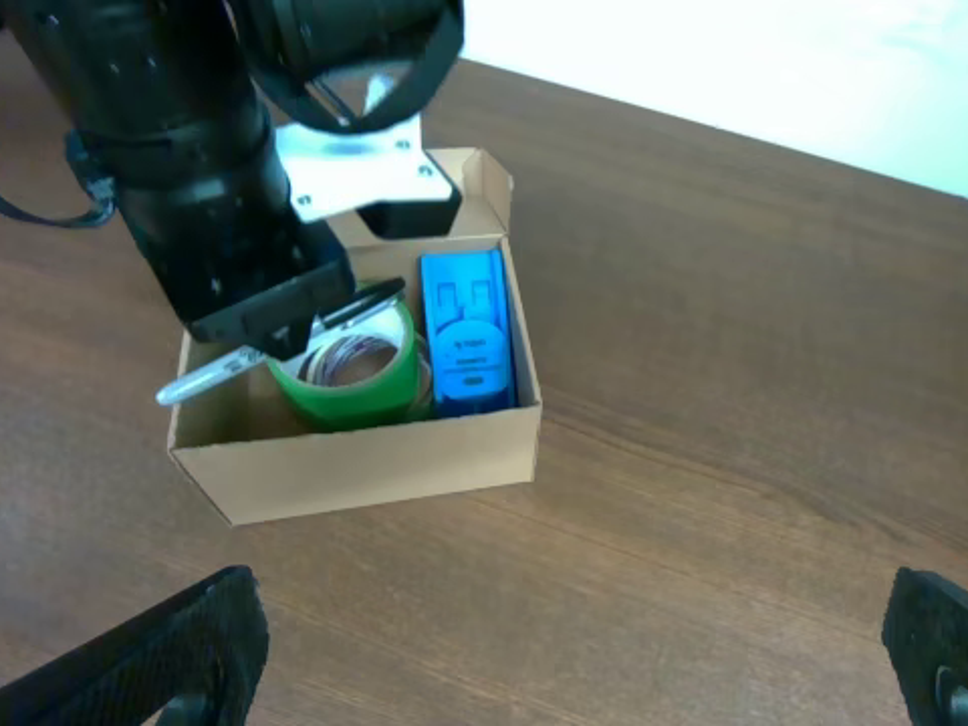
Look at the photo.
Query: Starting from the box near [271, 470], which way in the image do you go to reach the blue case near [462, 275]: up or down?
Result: Up.
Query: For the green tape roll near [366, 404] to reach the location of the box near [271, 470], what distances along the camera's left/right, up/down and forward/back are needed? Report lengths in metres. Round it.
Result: 0.04 m left, 0.03 m down and 0.04 m back.
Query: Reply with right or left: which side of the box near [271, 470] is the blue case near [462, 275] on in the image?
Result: Right.
